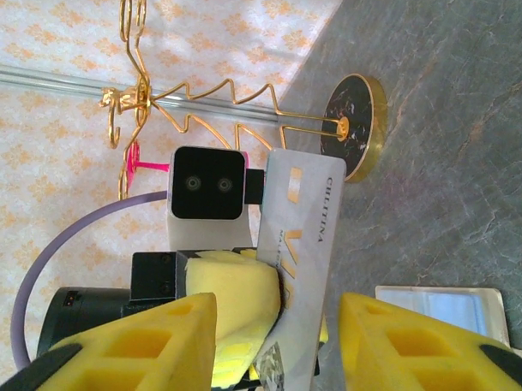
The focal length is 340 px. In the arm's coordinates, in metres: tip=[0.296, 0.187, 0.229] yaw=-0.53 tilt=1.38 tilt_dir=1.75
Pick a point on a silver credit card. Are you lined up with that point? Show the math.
Silver credit card: pixel (300, 228)
Going straight down, the gripper lands at: (308, 308)
Error right in the image ~ -0.001 m
Error up in the image ~ 0.023 m
Image right, in the arm's axes = (cos(yaw), sin(yaw)) = (cos(-0.53), sin(-0.53)) = (0.863, -0.506)
Image up, in the arm's axes = (-sin(yaw), cos(yaw)) = (0.506, 0.863)
Move = error right * image right + error up * image up = -0.001 * (0.863, -0.506) + 0.023 * (0.506, 0.863) = (0.011, 0.020) m
New position = tip + move = (0.296, 0.187) + (0.011, 0.020) = (0.307, 0.207) m
Length of the move = sqrt(0.011**2 + 0.020**2) = 0.023 m
Lined up (within 0.02 m)? 0.023 >= 0.02, so no
